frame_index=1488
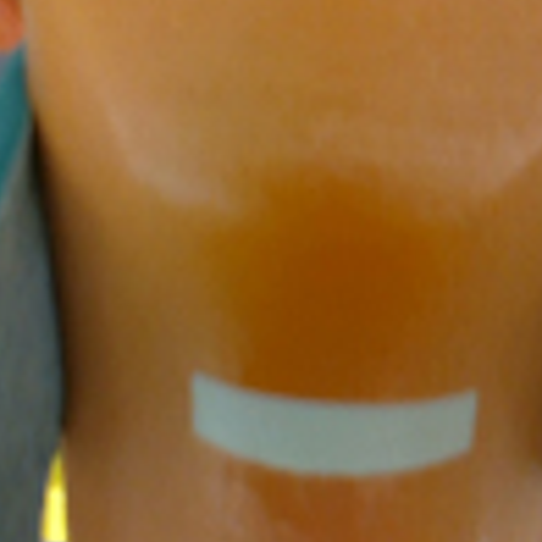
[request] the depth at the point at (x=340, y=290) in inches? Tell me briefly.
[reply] 2.2 in or so.
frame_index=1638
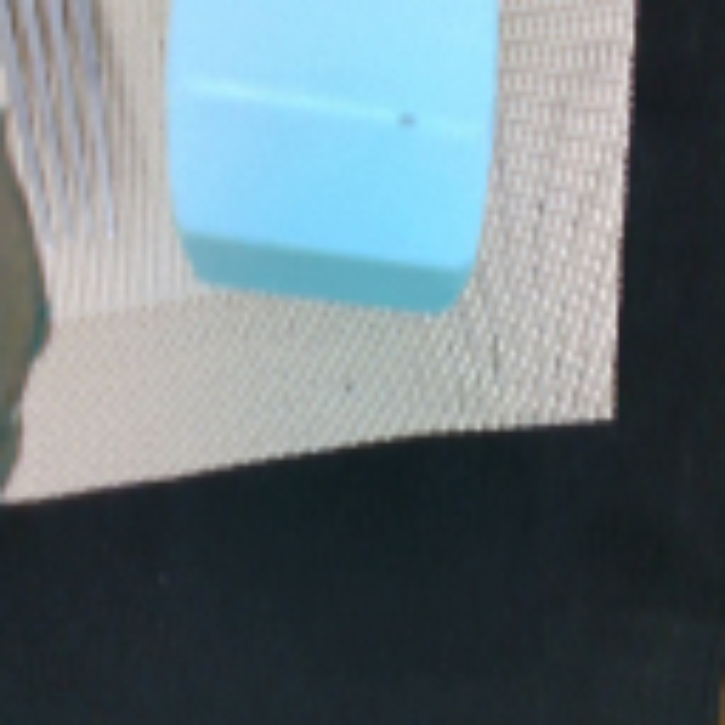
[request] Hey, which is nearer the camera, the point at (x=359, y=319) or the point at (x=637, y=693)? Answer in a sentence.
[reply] The closer one is the point at (x=359, y=319).
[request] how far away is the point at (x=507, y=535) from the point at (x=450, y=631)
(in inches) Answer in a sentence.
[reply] They're about 1.3 in apart.
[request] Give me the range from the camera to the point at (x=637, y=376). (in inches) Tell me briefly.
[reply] Looks like 7.8 in.
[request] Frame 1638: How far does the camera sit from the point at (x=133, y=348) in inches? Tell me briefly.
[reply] Approximately 7.8 in.
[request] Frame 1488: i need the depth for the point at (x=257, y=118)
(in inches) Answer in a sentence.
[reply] That's 2.1 in.
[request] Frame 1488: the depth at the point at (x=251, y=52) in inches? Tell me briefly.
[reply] Maybe 2.1 in.
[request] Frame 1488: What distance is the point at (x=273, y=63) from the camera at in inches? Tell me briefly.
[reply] Estimated at 2.1 in.
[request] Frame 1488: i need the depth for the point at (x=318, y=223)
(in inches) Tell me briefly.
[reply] Roughly 2.1 in from the viewpoint.
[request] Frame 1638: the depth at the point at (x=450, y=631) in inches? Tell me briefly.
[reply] 9.1 in from the camera.
